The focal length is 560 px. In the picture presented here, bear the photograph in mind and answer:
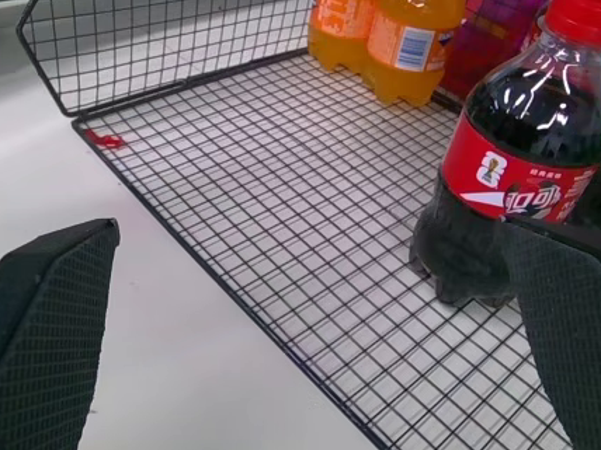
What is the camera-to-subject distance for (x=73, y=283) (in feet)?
0.254

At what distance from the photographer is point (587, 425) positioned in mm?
80

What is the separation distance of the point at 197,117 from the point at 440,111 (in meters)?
0.195

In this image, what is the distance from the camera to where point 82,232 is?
87mm

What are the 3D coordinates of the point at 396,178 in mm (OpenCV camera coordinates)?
(64, -32, 381)

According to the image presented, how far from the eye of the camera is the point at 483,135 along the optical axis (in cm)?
24.8

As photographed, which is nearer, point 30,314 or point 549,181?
point 30,314

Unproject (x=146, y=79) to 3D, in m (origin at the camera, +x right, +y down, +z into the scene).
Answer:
(-0.118, -0.112, 0.415)

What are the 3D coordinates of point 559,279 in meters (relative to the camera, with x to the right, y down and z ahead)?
(0.038, 0.008, 0.085)

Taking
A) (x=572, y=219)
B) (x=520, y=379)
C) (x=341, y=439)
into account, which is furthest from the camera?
(x=572, y=219)

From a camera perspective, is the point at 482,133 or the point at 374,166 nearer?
the point at 482,133

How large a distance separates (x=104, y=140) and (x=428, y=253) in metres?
0.219

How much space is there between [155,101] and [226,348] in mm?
223

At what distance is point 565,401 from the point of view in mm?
84

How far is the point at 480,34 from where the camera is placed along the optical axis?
0.455 metres

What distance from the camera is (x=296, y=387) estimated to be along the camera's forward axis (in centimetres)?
25.1

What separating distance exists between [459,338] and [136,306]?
162 mm

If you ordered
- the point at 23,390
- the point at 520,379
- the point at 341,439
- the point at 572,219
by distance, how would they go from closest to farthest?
the point at 23,390 → the point at 341,439 → the point at 520,379 → the point at 572,219

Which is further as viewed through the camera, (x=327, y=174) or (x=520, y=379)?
(x=327, y=174)

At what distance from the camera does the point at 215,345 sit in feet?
0.852

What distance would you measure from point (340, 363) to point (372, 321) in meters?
0.032

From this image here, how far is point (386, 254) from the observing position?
12.80 inches

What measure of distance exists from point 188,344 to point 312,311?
0.212 ft
